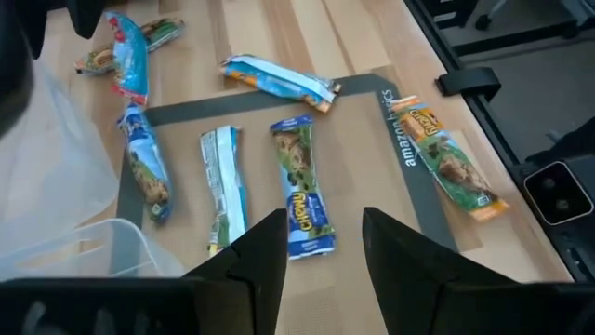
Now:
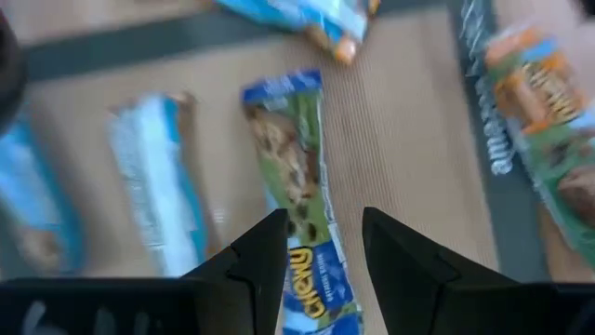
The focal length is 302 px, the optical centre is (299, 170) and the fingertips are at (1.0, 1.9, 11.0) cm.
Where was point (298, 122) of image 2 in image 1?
[299, 135]
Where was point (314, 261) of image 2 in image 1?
[306, 200]
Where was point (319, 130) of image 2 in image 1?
[310, 141]
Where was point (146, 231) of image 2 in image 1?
[214, 189]
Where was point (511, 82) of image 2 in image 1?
[405, 118]
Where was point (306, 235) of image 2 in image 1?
[302, 187]
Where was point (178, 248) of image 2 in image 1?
[231, 196]
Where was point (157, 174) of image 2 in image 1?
[224, 159]
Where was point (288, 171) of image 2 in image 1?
[293, 156]
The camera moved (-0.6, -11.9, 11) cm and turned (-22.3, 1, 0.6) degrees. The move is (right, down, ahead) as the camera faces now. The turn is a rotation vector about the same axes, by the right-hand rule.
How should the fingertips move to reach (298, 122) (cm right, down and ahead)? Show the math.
Same point in image 1: (299, 135)
Lens distortion: small
Without the rotation = (299, 135) rotated by (22.3, -1, -0.6) degrees = (292, 3)
Parallax in y = 3 - 122 = -119 px
Pixels from centre = 3 - 170 = -167 px
Depth = (focal length * move down - pixels from centre * move ahead) / parallax = (302 * (-11.9) - (-167) * 11) / (-119) = (-3593.8 - (-1837)) / (-119) = -1756.8 / (-119) = 14.8 cm
Right of the camera = (x - centre x) * depth / focal length = (298 - 299) * 14.8 / 302 = 0.0 cm
Down from the camera = (y - centre y) * depth / focal length = (122 - 170) * 14.8 / 302 = -2.4 cm
From the fingertips = (right, down, depth) - fingertips = (0.0, -2.4, 14.8) - (1.0, 1.9, 11.0) = (-1.0, -4.3, 3.8) cm
Between the fingers? no
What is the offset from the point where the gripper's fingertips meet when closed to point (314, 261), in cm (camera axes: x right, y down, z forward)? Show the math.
Same point in image 1: (306, 200)
Lens distortion: small
Without the rotation = (306, 200) rotated by (22.3, -1, -0.6) degrees = (301, 80)
Parallax in y = 80 - 261 = -181 px
Pixels from centre = 80 - 170 = -90 px
Depth = (focal length * move down - pixels from centre * move ahead) / parallax = (302 * (-11.9) - (-90) * 11) / (-181) = (-3593.8 - (-990)) / (-181) = -2603.8 / (-181) = 14.4 cm
Right of the camera = (x - centre x) * depth / focal length = (314 - 299) * 14.4 / 302 = 0.7 cm
Down from the camera = (y - centre y) * depth / focal length = (261 - 170) * 14.4 / 302 = 4.3 cm
From the fingertips = (right, down, depth) - fingertips = (0.7, 4.3, 14.4) - (1.0, 1.9, 11.0) = (-0.3, 2.4, 3.4) cm
Between the fingers? no
